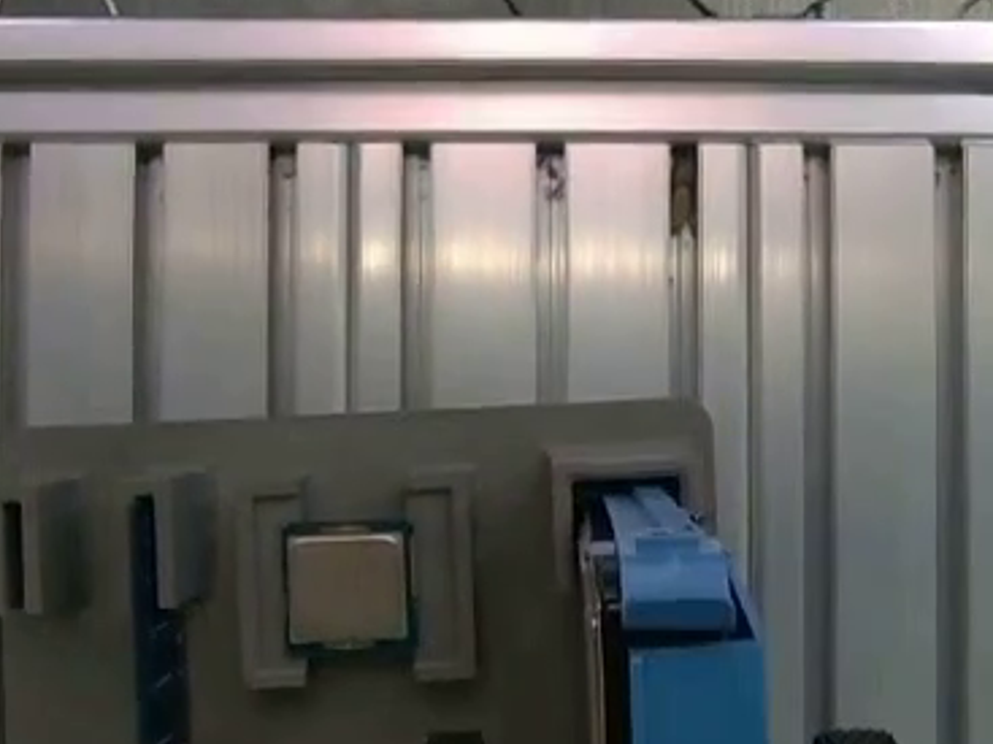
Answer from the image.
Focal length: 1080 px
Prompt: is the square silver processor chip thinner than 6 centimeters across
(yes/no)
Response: Yes

